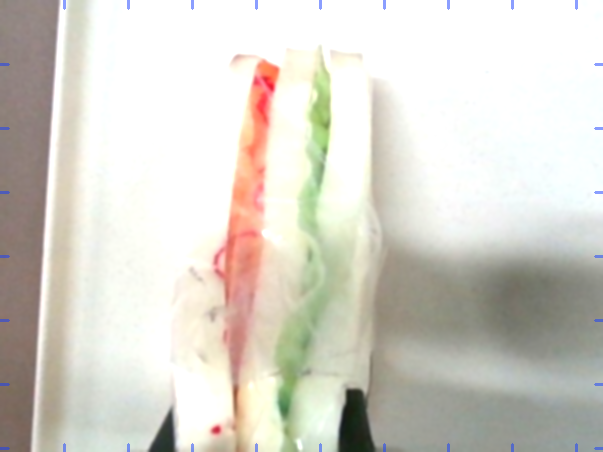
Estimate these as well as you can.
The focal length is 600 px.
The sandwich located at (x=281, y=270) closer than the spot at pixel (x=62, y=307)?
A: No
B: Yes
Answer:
B: Yes
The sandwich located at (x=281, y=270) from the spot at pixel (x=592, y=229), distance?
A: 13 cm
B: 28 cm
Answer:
A: 13 cm
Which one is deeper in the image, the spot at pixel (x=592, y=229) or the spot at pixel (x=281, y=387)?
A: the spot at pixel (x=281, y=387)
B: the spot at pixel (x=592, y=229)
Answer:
B: the spot at pixel (x=592, y=229)
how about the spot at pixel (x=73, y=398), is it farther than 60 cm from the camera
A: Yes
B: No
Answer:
B: No
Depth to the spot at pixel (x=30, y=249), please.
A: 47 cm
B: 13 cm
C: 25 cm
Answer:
C: 25 cm
